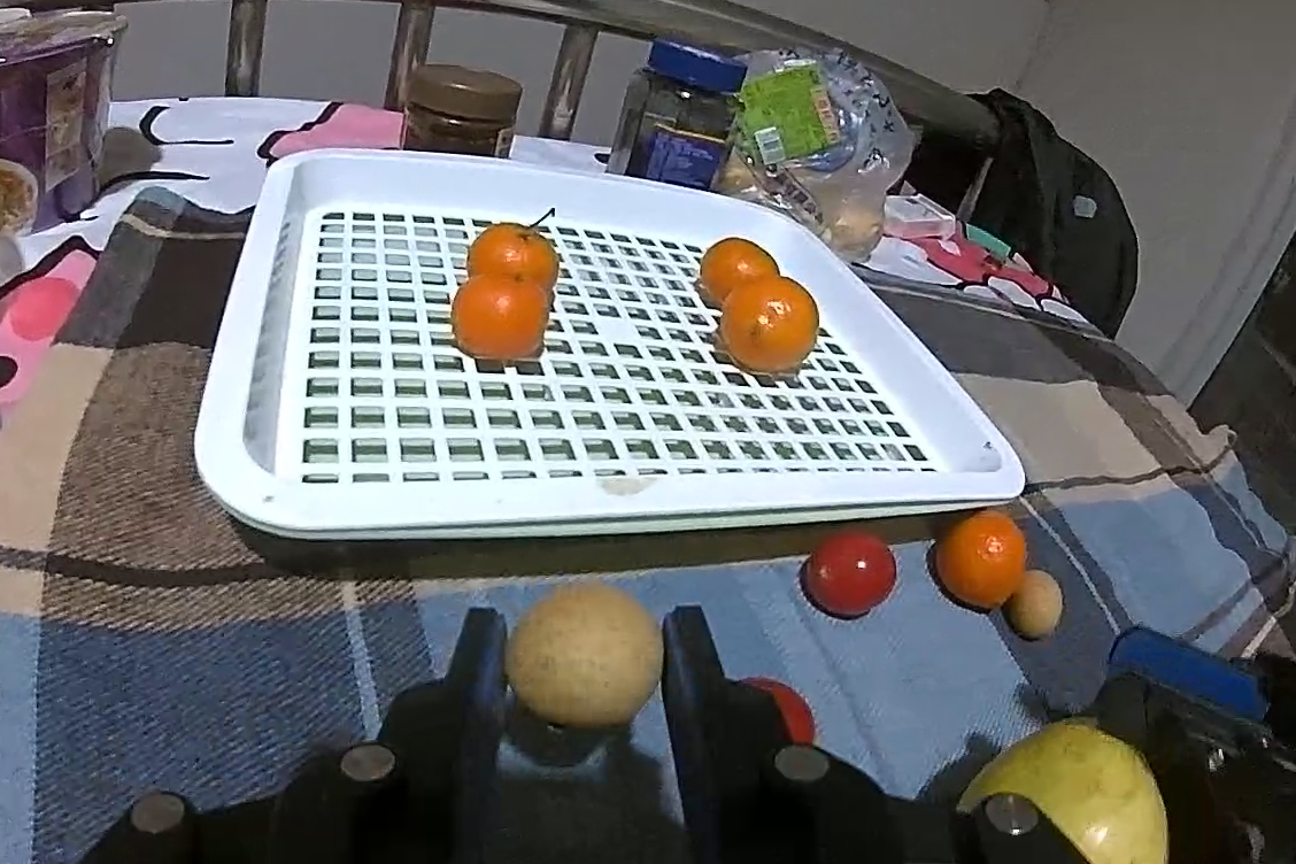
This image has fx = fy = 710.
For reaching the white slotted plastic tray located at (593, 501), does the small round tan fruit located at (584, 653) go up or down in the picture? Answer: up
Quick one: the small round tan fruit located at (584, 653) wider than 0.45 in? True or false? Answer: True
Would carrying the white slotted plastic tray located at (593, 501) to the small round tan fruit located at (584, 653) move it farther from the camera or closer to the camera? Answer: closer
